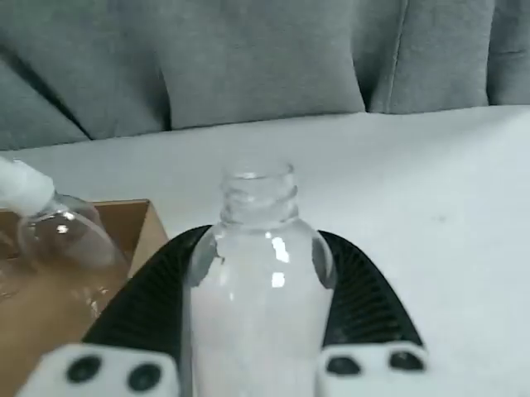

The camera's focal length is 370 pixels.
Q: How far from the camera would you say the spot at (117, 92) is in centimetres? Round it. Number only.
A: 37
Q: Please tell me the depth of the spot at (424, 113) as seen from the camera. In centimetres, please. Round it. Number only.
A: 42
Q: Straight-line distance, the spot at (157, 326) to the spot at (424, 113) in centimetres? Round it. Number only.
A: 40
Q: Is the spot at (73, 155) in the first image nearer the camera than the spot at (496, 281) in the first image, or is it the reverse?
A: spot at (496, 281) in the first image
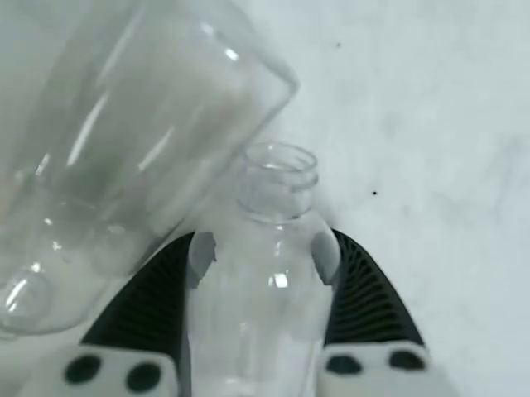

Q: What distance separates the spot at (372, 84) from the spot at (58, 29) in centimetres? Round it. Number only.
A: 9
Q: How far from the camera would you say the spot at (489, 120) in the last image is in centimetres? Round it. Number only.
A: 11
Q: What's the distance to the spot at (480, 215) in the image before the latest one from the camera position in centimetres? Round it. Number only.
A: 29
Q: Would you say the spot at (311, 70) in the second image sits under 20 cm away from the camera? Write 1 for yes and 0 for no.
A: 1
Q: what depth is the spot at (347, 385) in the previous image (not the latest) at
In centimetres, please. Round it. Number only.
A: 7
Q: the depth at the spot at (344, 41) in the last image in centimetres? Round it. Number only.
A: 10
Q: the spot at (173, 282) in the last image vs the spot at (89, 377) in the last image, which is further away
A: spot at (173, 282) in the last image
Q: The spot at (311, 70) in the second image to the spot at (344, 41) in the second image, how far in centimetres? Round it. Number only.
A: 1
